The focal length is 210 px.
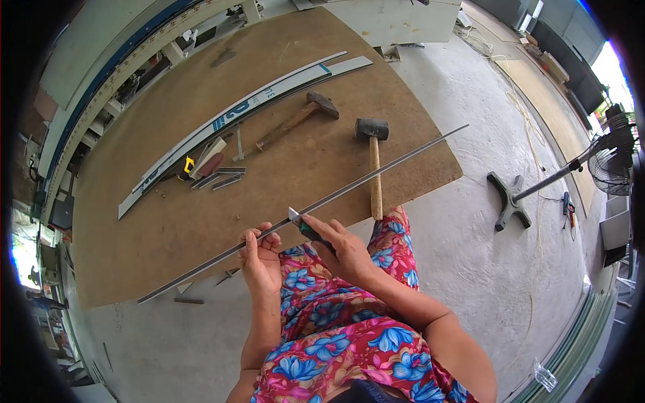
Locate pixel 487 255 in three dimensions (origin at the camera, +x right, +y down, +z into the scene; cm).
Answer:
(88.3, 29.8, 88.7)

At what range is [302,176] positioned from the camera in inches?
20.46

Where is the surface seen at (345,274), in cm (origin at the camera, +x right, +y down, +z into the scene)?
(2.5, 11.4, 31.7)

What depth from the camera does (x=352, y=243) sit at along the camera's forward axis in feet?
1.080

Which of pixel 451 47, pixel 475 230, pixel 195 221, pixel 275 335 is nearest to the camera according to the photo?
pixel 275 335

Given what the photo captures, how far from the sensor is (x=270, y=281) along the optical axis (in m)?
0.307

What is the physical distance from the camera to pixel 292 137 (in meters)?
0.546

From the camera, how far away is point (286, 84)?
566mm

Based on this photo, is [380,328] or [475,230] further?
[475,230]

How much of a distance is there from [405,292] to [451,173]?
0.368 meters

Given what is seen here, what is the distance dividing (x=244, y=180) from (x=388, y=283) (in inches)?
17.07

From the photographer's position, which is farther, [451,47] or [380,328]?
[451,47]

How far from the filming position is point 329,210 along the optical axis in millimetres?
500

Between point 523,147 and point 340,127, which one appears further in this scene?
point 523,147

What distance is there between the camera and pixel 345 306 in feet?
1.185

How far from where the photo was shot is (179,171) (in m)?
0.510

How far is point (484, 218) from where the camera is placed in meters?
0.953

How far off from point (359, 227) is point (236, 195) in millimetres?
635

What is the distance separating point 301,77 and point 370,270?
1.912 feet

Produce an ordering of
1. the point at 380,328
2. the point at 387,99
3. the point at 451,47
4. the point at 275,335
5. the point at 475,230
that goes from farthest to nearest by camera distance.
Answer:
the point at 451,47, the point at 475,230, the point at 387,99, the point at 275,335, the point at 380,328

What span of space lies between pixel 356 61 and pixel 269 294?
720 millimetres

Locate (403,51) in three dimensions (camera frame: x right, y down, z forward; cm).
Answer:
(59.6, -122.1, 127.1)

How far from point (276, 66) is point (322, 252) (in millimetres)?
672
